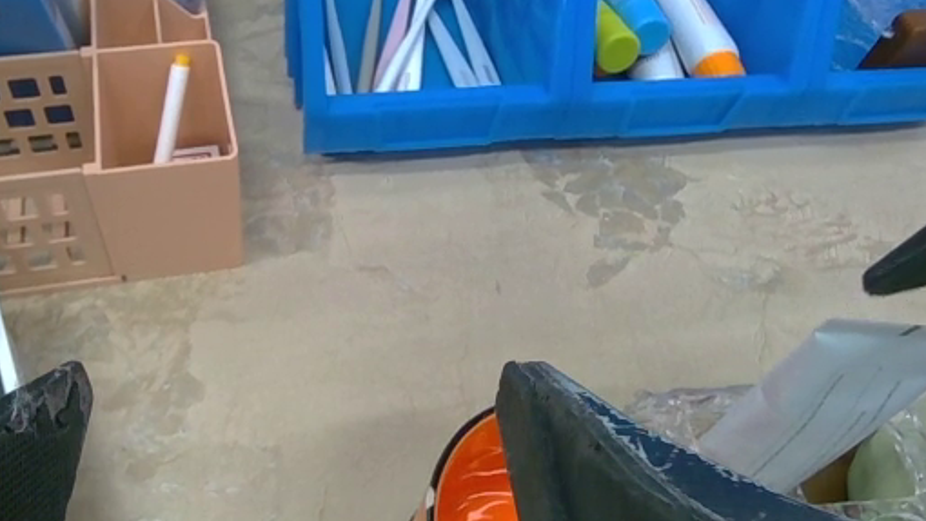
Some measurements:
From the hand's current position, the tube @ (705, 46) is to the right.
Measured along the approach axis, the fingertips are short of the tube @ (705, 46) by 0.339 m.
